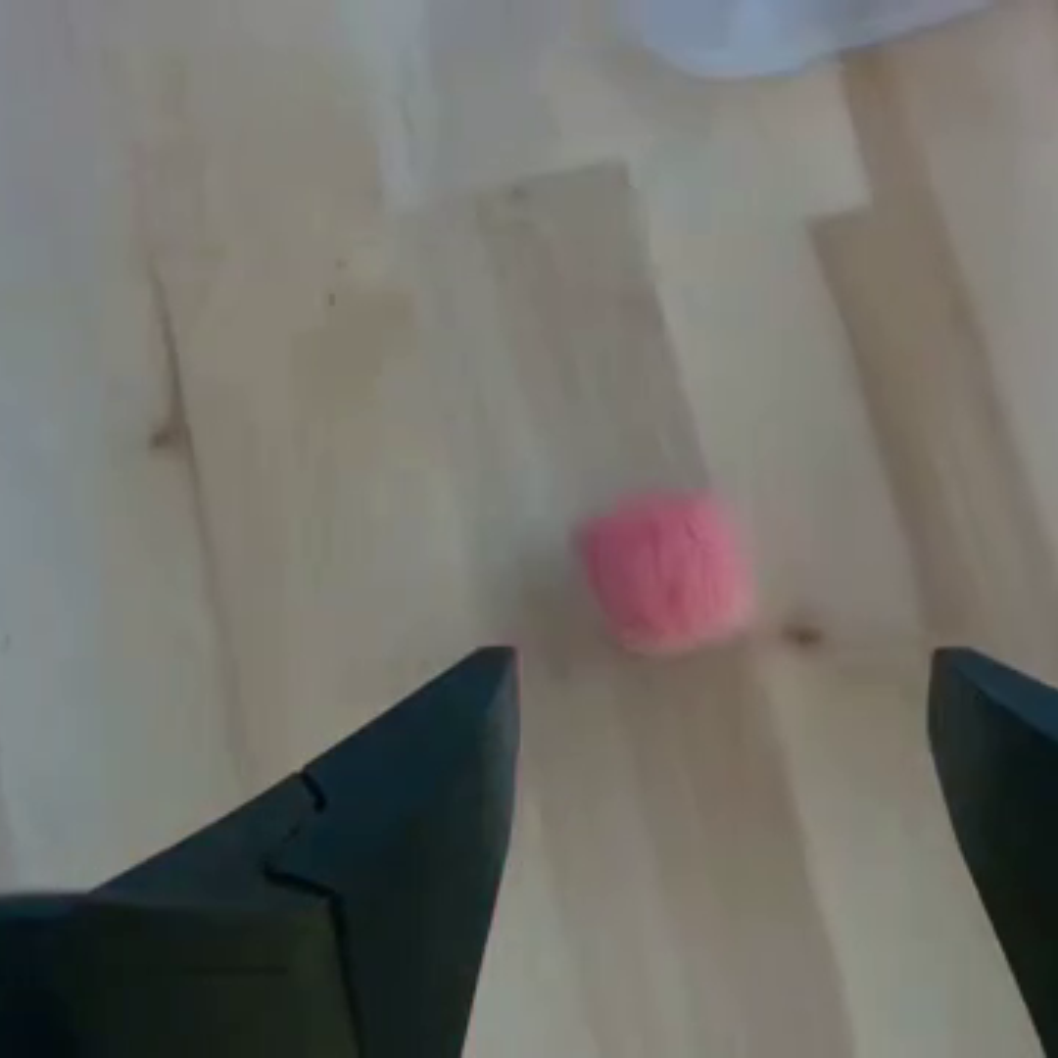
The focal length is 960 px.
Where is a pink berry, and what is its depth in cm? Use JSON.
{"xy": [665, 568], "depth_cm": 15.7}
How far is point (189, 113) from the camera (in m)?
0.176
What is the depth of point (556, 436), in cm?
17.3
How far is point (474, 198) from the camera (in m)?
0.176
